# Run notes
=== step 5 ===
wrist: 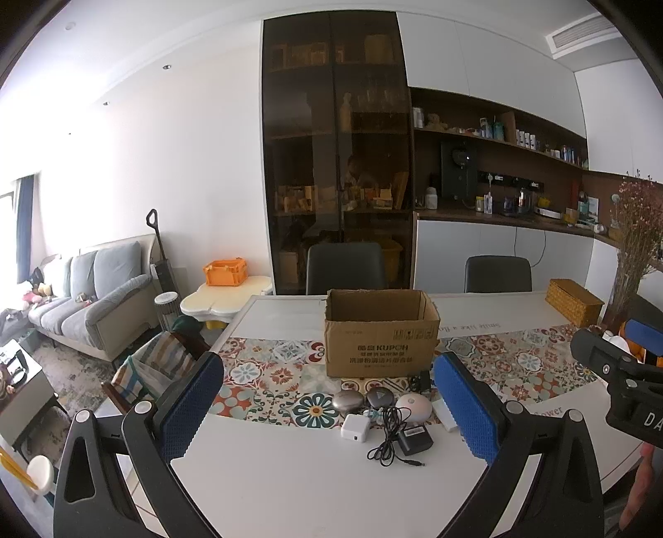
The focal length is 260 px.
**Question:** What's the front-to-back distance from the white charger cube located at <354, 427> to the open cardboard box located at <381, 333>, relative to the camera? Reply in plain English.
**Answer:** From the viewpoint, the open cardboard box located at <381, 333> is farther than the white charger cube located at <354, 427> by approximately 0.094m.

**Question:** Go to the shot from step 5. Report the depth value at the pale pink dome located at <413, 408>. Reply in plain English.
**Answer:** The distance between the lens and the pale pink dome located at <413, 408> is 0.403m.

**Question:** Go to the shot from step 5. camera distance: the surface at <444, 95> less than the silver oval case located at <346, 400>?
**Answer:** no

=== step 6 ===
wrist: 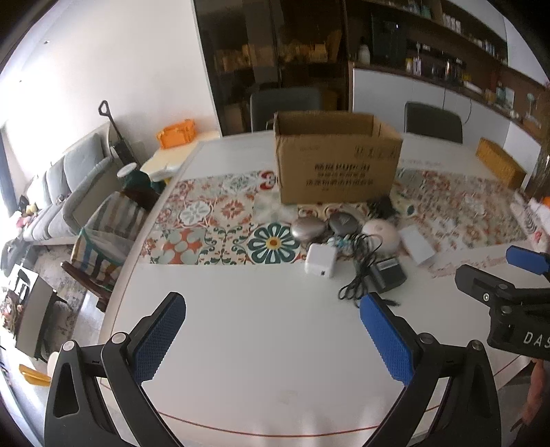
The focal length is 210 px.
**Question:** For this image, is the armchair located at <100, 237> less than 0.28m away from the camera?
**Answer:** no

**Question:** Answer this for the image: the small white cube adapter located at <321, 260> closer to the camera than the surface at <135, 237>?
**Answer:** yes

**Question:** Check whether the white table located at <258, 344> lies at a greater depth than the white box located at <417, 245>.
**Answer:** no

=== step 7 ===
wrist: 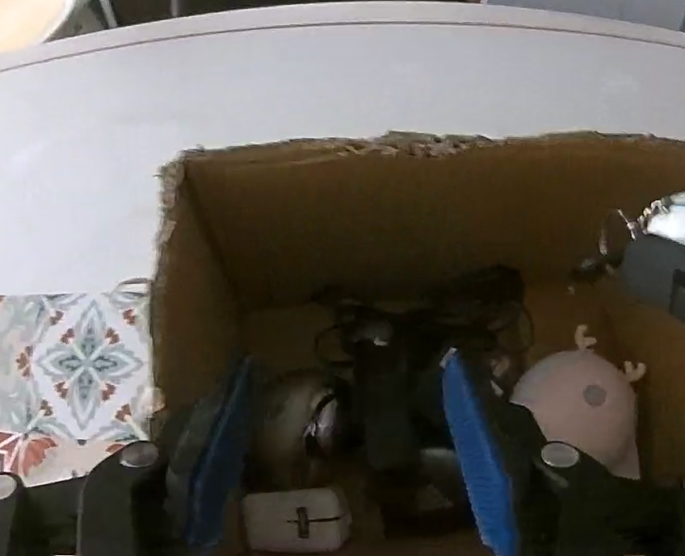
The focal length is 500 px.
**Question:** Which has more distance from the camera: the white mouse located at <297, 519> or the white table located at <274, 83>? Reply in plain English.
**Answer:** In this photo, of the white table located at <274, 83> and the white mouse located at <297, 519>, the more distant one is the white table.

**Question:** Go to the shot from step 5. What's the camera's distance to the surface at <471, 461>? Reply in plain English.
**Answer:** Measured from the camera, the surface at <471, 461> is 0.300m away.

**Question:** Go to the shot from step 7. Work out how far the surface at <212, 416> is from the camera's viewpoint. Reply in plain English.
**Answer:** From where the picture was taken, the surface at <212, 416> is about 0.094m away.

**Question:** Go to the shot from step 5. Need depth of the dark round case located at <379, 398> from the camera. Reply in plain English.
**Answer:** Along the camera's viewing axis, the dark round case located at <379, 398> is 0.444m out.

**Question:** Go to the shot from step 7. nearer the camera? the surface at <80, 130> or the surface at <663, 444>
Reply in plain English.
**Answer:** From the camera's viewpoint, the closer of the surface at <80, 130> and the surface at <663, 444> is the surface at <663, 444>.

